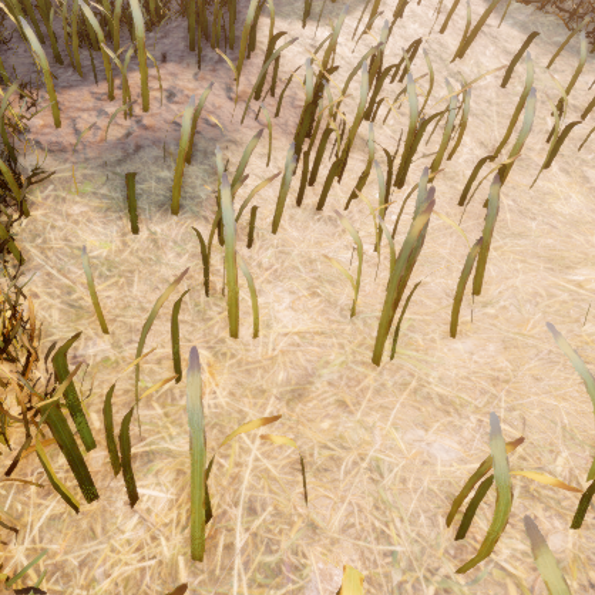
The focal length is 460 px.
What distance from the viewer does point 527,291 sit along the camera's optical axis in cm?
355

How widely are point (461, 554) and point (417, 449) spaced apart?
50 centimetres

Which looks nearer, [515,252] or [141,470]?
[141,470]

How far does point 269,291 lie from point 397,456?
1572 mm

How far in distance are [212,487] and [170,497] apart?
0.20 m

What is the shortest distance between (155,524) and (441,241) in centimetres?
326

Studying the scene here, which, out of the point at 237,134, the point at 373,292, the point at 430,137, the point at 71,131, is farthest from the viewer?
the point at 430,137

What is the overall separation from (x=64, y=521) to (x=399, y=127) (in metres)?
5.00

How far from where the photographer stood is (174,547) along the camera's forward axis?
6.34 feet

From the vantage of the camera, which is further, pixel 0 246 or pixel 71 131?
pixel 71 131

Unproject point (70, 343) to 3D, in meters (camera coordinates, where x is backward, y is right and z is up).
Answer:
(-1.78, -0.93, -0.19)

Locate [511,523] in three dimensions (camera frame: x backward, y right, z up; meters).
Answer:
(-2.11, 0.90, -0.96)

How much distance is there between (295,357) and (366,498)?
3.38ft

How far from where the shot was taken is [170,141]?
428cm

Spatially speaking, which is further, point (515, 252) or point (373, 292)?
point (515, 252)

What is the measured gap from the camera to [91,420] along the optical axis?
2.45 meters

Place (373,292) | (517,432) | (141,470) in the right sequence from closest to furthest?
1. (141,470)
2. (517,432)
3. (373,292)

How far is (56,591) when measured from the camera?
179 cm

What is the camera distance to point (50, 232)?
11.3 ft

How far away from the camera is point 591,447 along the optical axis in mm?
2403

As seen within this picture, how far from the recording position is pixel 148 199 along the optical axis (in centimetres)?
383

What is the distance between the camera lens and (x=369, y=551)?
6.48ft

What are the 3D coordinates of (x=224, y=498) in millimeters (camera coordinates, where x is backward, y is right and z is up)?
(-2113, -349, -921)
